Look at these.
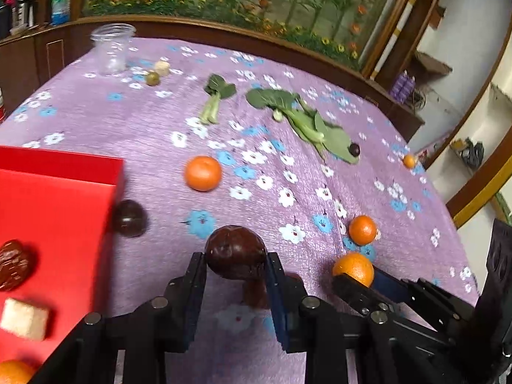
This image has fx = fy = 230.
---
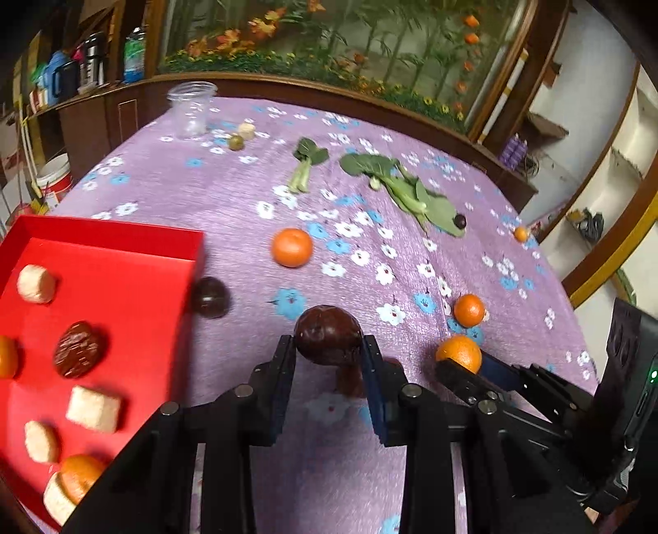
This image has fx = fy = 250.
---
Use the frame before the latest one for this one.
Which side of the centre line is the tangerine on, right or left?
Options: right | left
right
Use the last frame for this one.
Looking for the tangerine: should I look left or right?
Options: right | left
right
